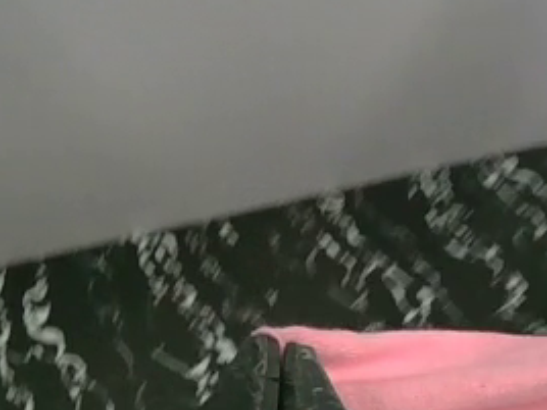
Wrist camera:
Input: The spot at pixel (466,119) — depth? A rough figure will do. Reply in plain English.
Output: The camera is 38 inches from the spot at pixel (466,119).
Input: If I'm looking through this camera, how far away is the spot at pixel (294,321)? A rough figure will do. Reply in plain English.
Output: Maybe 30 inches.
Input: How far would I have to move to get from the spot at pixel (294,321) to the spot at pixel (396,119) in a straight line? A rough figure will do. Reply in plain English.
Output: Roughly 11 inches.
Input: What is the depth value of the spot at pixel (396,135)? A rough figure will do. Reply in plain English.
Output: The spot at pixel (396,135) sits about 36 inches away.
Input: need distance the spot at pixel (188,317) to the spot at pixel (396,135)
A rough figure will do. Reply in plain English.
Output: Estimated: 13 inches.
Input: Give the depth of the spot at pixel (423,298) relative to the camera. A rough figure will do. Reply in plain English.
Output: Depth: 32 inches.
